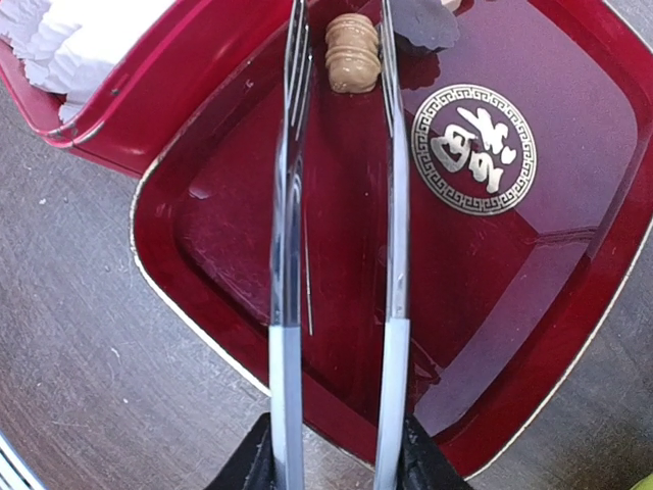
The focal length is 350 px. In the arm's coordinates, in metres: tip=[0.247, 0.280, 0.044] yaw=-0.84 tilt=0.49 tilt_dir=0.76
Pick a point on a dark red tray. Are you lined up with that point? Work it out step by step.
Dark red tray: at (218, 239)
Spot straight below the gripper: (338, 393)
Error right in the picture: about -0.044 m
Error up in the picture: about 0.060 m
Picture right, in the arm's axes = (cos(yaw), sin(yaw)) = (cos(-0.84), sin(-0.84)) = (0.667, -0.745)
Picture up, in the arm's axes = (-sin(yaw), cos(yaw)) = (0.745, 0.667)
Move = error right * picture right + error up * picture up = -0.044 * (0.667, -0.745) + 0.060 * (0.745, 0.667) = (0.015, 0.073) m
New position = tip + move = (0.247, 0.280) + (0.015, 0.073) = (0.262, 0.353) m
Length of the move = sqrt(0.015^2 + 0.073^2) = 0.075 m
Lined up (within 0.02 m)? 0.075 >= 0.02, so no
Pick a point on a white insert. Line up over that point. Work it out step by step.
White insert: at (82, 32)
Spot straight below the gripper: (338, 393)
Error right in the picture: about -0.107 m
Error up in the picture: about 0.150 m
Picture right, in the arm's axes = (cos(yaw), sin(yaw)) = (cos(-0.84), sin(-0.84)) = (0.667, -0.745)
Picture up, in the arm's axes = (-sin(yaw), cos(yaw)) = (0.745, 0.667)
Move = error right * picture right + error up * picture up = -0.107 * (0.667, -0.745) + 0.150 * (0.745, 0.667) = (0.040, 0.180) m
New position = tip + move = (0.247, 0.280) + (0.040, 0.180) = (0.287, 0.460) m
Length of the move = sqrt(0.040^2 + 0.180^2) = 0.184 m
Lined up to begin with (within 0.02 m)? 0.184 >= 0.02, so no
